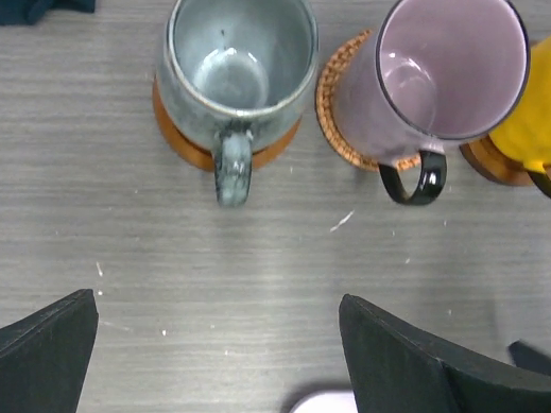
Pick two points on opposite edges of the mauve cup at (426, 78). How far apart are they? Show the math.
Real size ≈ 8.3 cm
Edges: (375, 34), (488, 132)
Size in the image = √((488 - 375)² + (132 - 34)²) = 150 px
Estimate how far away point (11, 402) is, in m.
0.089
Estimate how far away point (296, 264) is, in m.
0.317
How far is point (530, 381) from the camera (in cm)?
7.3
